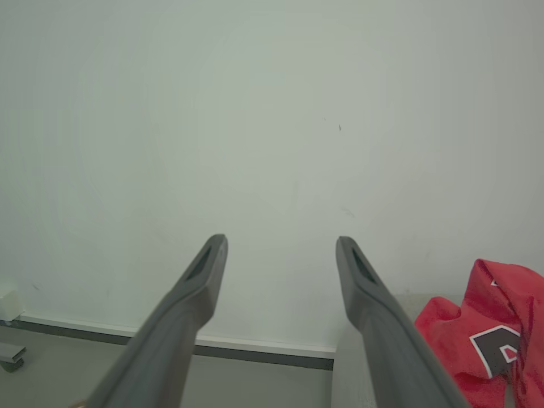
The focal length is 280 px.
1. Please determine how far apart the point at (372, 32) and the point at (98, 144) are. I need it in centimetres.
57.9
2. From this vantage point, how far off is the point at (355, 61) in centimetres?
46.2
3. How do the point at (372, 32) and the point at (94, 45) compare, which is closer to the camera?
point at (372, 32)
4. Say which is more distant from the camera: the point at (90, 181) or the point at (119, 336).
point at (119, 336)
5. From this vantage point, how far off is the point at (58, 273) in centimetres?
77.3
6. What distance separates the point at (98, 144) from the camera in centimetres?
61.5
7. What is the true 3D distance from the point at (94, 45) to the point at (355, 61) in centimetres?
48.7
